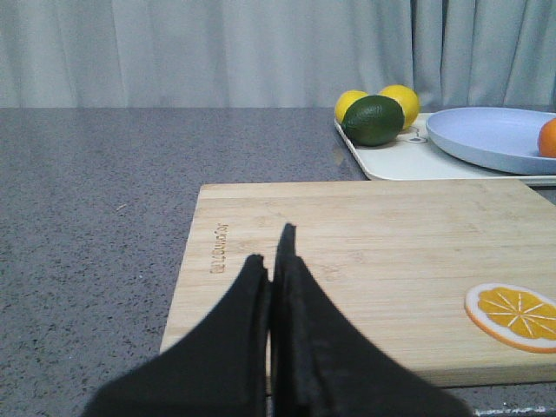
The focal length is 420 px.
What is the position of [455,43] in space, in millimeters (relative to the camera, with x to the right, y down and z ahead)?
(313, -258, 759)

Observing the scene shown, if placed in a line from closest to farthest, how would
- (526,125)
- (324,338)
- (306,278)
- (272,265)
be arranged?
(324,338)
(306,278)
(272,265)
(526,125)

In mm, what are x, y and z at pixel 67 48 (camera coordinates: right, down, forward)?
(-350, -233, 710)

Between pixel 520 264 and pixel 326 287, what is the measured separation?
143 millimetres

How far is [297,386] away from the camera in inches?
2.61

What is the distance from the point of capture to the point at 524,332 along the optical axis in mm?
237

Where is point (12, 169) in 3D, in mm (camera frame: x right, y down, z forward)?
(-310, -22, 500)

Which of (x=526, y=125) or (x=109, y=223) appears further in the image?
(x=526, y=125)

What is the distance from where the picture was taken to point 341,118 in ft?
2.003

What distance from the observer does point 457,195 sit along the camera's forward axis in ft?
1.334

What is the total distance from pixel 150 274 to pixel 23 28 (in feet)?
1.937

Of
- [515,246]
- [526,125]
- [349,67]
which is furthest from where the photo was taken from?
[349,67]

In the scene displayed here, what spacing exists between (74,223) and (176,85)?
42.4cm

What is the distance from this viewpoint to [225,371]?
62 mm

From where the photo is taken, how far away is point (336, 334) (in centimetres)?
7.5

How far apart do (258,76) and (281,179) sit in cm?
34.0

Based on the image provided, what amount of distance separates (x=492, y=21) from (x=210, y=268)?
0.710m

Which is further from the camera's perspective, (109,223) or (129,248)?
(109,223)

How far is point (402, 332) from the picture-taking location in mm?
242

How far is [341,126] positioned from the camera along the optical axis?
0.563 metres

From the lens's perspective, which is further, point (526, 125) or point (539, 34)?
point (539, 34)

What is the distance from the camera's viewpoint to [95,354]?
0.245m

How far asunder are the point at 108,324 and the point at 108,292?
0.112 ft
